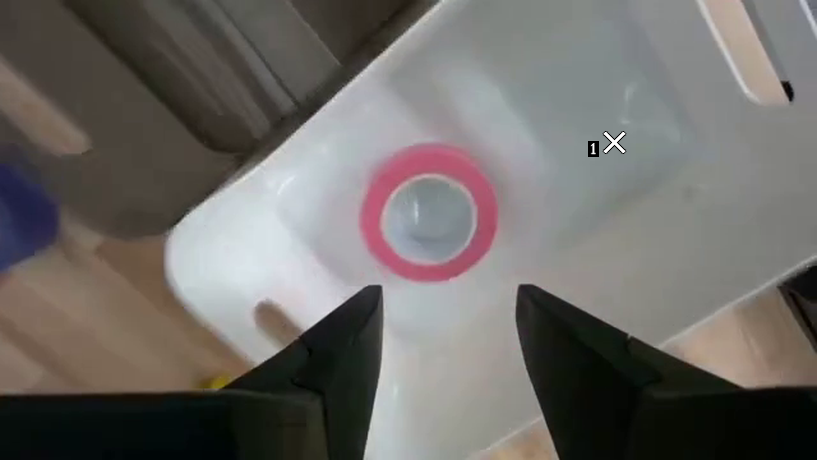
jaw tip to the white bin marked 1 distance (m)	0.131
